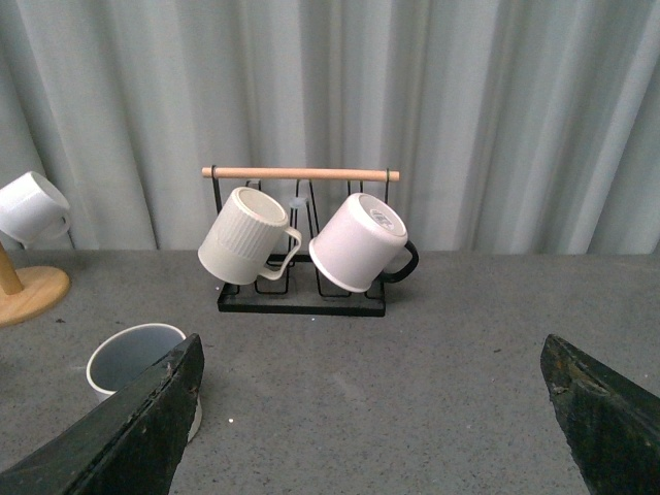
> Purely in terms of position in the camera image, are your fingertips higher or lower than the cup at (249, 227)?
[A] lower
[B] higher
[A] lower
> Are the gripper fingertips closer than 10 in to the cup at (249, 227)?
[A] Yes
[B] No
[B] No
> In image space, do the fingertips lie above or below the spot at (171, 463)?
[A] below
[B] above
[B] above
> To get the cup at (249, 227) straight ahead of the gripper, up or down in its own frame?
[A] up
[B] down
[B] down
